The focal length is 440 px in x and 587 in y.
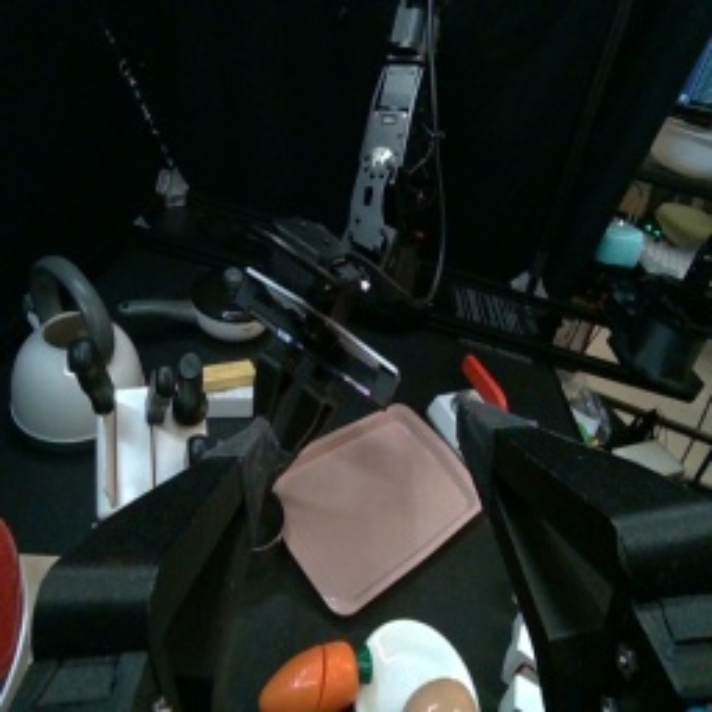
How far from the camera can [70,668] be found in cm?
6.8

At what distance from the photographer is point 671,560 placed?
0.071 meters

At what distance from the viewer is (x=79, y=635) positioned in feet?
0.223

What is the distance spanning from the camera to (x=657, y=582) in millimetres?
71

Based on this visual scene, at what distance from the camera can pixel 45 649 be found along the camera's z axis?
0.223 ft

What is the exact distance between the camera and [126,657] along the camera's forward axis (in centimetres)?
6.8

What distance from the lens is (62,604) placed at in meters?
0.069

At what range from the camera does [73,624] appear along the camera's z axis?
6.8 centimetres
